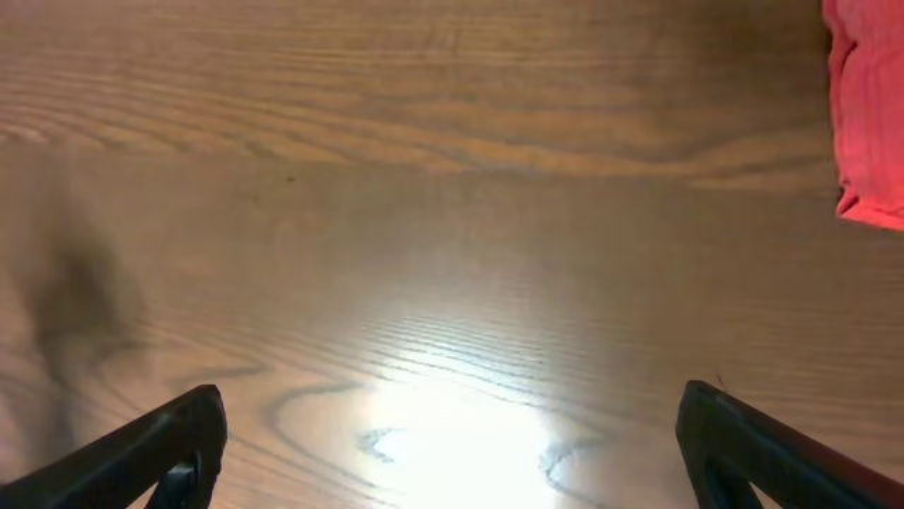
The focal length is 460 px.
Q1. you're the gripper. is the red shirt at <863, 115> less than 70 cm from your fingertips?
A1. yes

